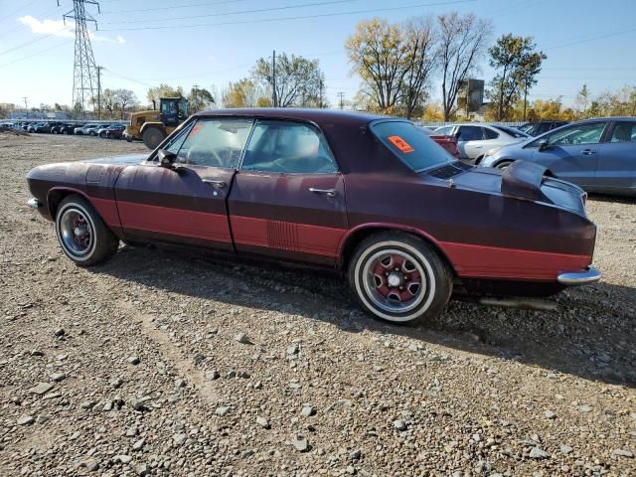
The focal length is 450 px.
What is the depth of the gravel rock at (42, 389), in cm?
241.2
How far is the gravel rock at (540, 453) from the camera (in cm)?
195.6
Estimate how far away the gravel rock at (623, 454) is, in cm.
195.4
